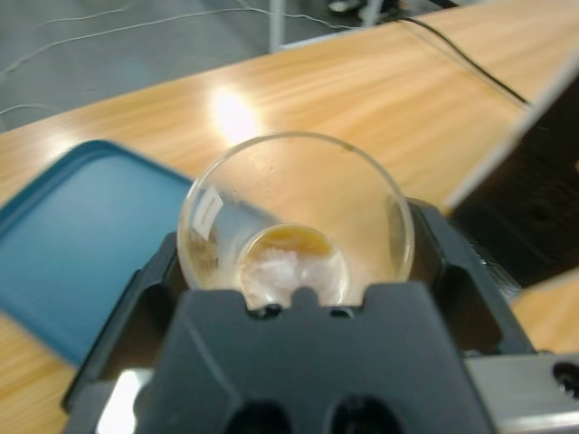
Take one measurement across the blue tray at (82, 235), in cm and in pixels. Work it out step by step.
Physical size ≈ 16.9 cm
Opposite edges: (17, 319), (133, 153)
Size in the image = √((133 − 17)² + (319 − 153)²) = 203 px
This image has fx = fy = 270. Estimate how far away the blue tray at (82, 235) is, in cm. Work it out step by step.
Depth = focal length × physical size ÷ size in the image = 270 × 16.9 ÷ 203 = 22.5 cm
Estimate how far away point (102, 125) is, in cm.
29.0
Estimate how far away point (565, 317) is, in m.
0.23
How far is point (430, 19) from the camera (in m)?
0.47
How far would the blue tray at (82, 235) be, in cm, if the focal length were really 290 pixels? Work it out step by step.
Depth = focal length × physical size ÷ size in the image = 290 × 16.9 ÷ 203 = 24.1 cm
